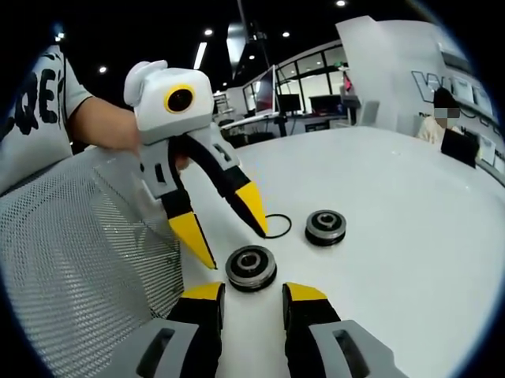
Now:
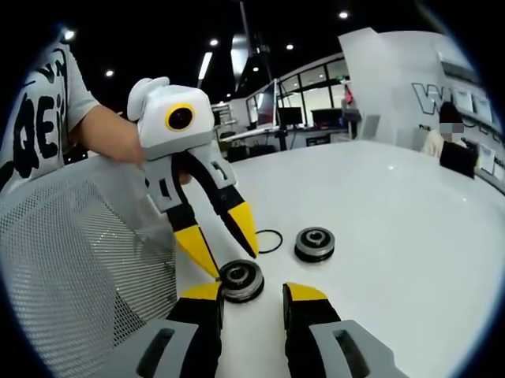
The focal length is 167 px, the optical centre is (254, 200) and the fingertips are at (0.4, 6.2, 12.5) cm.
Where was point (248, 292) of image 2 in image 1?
[260, 280]
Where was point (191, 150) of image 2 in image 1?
[190, 133]
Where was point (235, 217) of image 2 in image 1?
[243, 198]
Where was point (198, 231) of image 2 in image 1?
[194, 219]
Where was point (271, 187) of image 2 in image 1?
[274, 171]
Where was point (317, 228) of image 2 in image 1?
[328, 211]
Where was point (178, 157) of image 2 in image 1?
[176, 141]
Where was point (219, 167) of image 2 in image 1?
[222, 149]
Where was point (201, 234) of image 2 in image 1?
[197, 222]
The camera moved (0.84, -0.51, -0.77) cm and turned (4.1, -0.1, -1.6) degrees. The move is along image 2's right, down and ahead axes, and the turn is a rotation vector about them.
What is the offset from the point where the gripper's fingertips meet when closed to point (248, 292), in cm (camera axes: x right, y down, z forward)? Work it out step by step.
Match in image 1: (260, 280)
Lens distortion: too large to triangulate
Estimated depth ≈ 11.9 cm
Right of the camera ≈ -0.5 cm
Down from the camera ≈ 7.4 cm
Offset = (right, down, depth) - fingertips = (-0.5, 7.4, 11.9) - (0.4, 6.2, 12.5) = (-0.9, 1.2, -0.6) cm
Between the fingers? maybe
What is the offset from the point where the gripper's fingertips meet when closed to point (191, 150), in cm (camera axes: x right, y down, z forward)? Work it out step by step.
Match in image 1: (190, 133)
Lens distortion: too large to triangulate
Estimated depth ≈ 14.2 cm
Right of the camera ≈ -5.8 cm
Down from the camera ≈ -4.6 cm
Offset = (right, down, depth) - fingertips = (-5.8, -4.6, 14.2) - (0.4, 6.2, 12.5) = (-6.2, -10.8, 1.7) cm
Between the fingers? no
